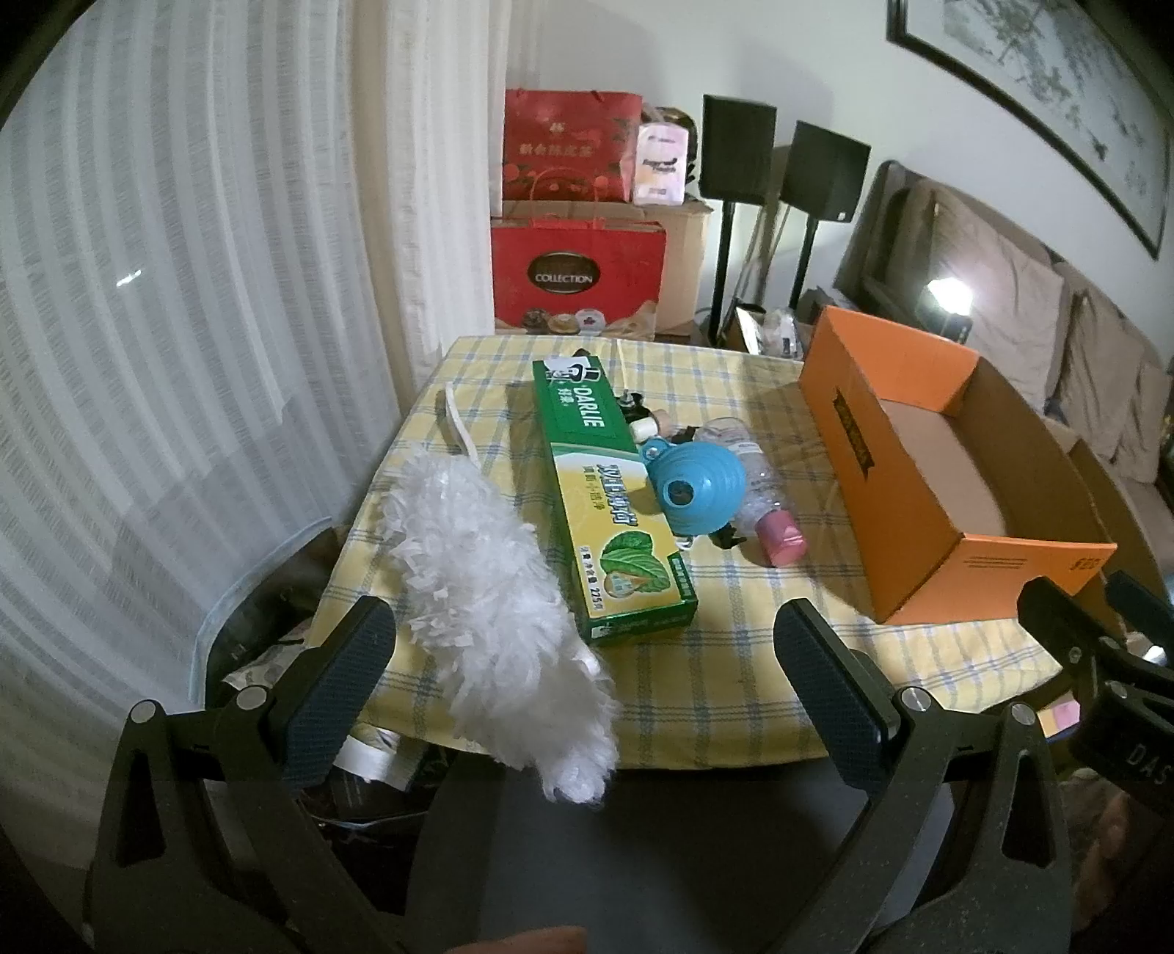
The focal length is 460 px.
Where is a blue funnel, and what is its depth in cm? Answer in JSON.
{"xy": [694, 481], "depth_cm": 24.1}
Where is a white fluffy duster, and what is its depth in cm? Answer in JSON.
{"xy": [499, 587], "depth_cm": 18.4}
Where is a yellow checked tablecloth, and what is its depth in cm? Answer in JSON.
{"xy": [704, 674], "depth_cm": 22.1}
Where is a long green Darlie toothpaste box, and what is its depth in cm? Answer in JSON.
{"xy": [608, 500], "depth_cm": 25.6}
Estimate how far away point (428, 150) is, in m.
0.34
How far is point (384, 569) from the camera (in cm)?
26.5
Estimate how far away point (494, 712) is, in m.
0.15
